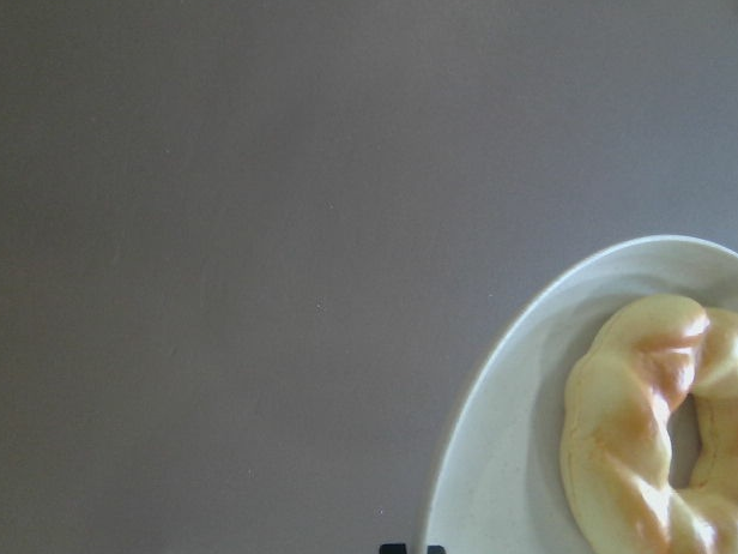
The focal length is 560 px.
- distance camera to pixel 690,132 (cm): 38.2
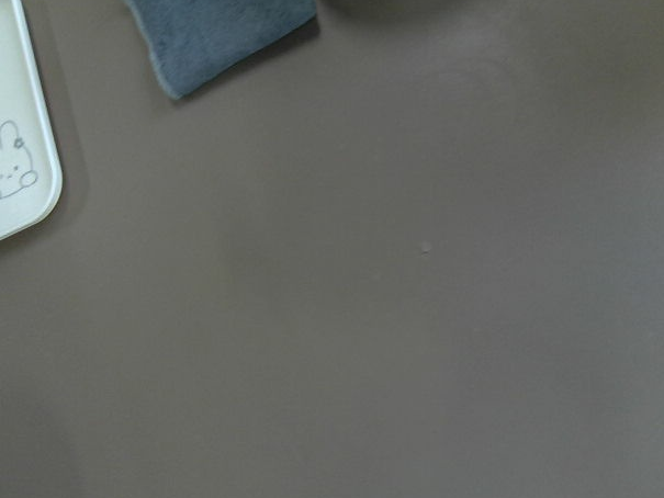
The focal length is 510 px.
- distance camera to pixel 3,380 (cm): 40.2
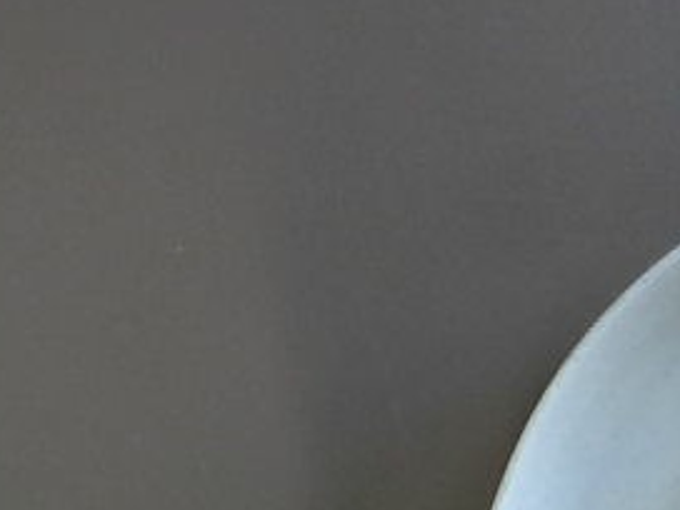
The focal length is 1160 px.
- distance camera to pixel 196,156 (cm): 27.8
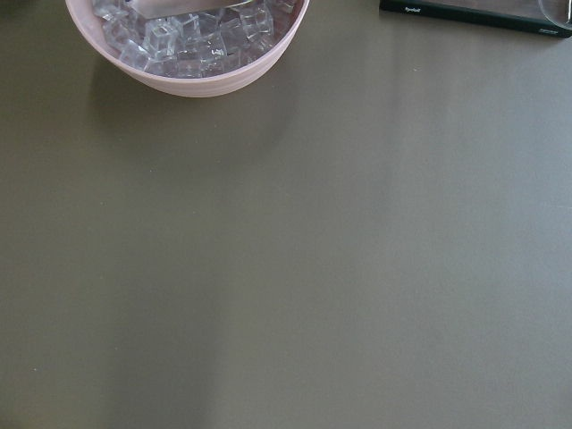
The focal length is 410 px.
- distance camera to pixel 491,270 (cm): 39.2
